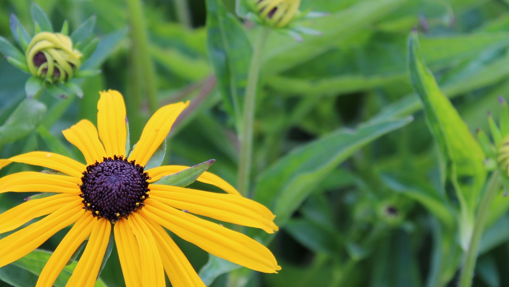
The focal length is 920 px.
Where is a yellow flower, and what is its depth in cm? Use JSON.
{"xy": [128, 223], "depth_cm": 19.9}
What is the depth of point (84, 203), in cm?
20.0
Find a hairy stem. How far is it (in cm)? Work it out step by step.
Position in the image: (249, 114)
Edges: (241, 192), (262, 26)
Apparent span = sqrt((262 - 241)^2 + (192 - 26)^2) = 167 px
Physical span ≈ 4.3 cm
Depth = focal length * physical span / apparent span = 920 * 4.3 / 167 = 23.7 cm
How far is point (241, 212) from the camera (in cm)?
19.4
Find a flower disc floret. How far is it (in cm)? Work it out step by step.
Position in the image: (114, 187)
Edges: (81, 197), (149, 177)
Apparent span = sqrt((149 - 81)^2 + (197 - 177)^2) = 71 px
Physical span ≈ 1.5 cm
Depth = focal length * physical span / apparent span = 920 * 1.5 / 71 = 19.4 cm
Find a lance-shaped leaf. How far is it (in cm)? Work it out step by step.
Position in the image: (449, 137)
Edges: (410, 34), (471, 226)
Apparent span = sqrt((471 - 410)^2 + (226 - 34)^2) = 201 px
Physical span ≈ 5.2 cm
Depth = focal length * physical span / apparent span = 920 * 5.2 / 201 = 23.8 cm
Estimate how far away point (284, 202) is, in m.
0.24
